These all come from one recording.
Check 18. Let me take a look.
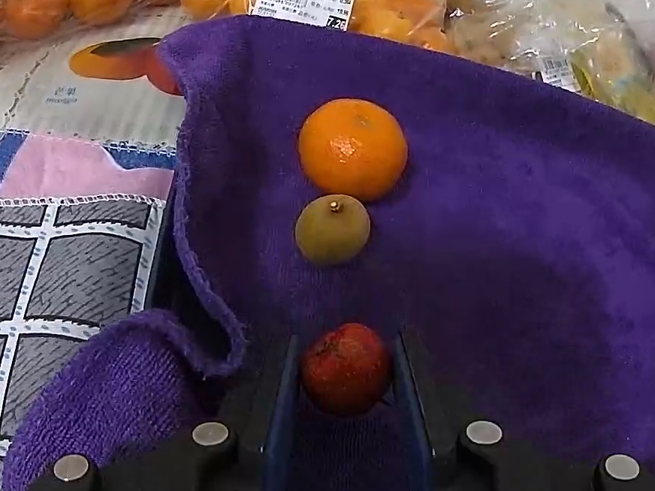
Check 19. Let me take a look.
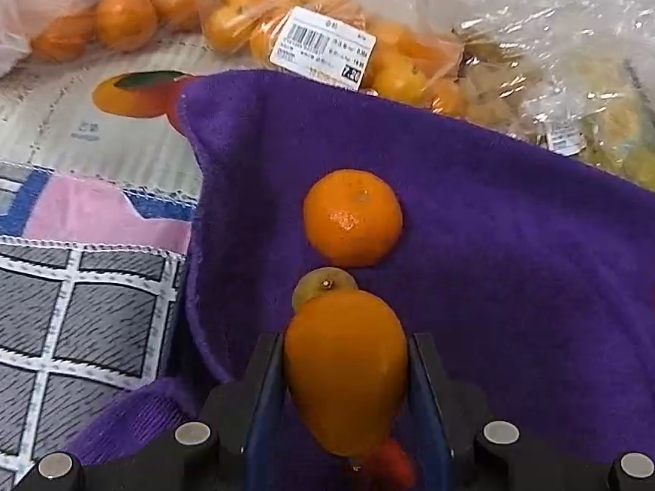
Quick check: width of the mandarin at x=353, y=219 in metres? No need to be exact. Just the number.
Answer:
0.04
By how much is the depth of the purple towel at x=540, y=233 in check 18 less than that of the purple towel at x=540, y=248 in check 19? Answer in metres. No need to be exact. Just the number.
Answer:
0.04
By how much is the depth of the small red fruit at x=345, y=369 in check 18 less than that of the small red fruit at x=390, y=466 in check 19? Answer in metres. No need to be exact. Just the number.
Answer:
0.03
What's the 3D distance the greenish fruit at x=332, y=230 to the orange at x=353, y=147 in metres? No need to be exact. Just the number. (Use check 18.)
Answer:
0.03
